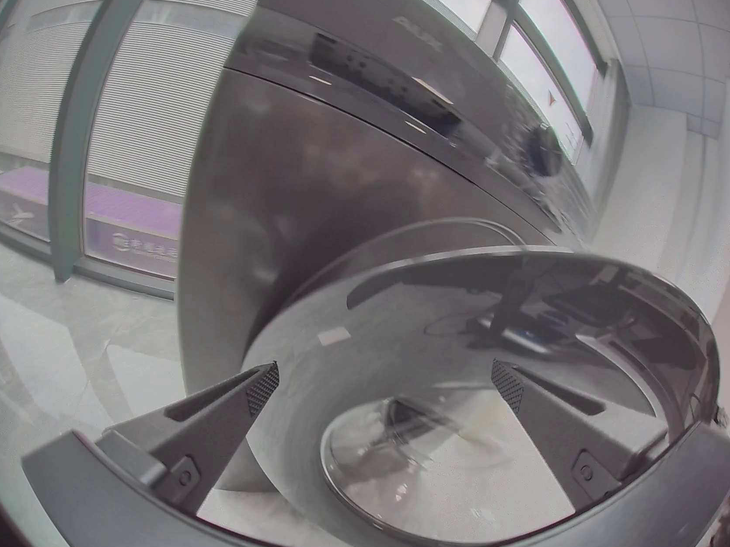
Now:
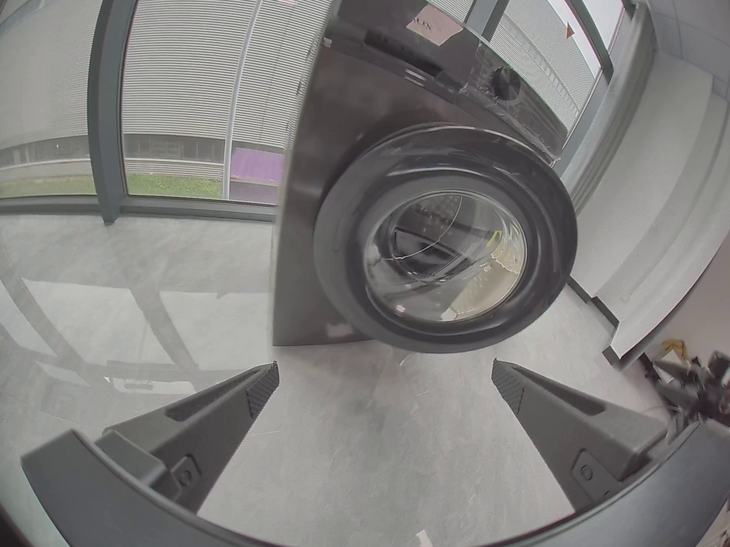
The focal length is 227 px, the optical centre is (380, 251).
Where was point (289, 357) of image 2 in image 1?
[233, 501]
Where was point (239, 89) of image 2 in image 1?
hidden
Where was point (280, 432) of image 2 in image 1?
out of view
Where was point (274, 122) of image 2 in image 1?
hidden
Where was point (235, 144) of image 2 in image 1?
hidden
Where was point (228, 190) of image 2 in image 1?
hidden
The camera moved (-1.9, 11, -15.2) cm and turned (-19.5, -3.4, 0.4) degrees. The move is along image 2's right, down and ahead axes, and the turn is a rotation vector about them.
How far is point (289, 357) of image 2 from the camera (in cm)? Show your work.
In image 1: (233, 501)
Lens distortion: too large to triangulate
Depth by eye ≈ 60.5 cm
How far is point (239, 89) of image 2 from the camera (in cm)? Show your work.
In image 1: hidden, so can't triangulate
Depth by eye ≈ 69.6 cm
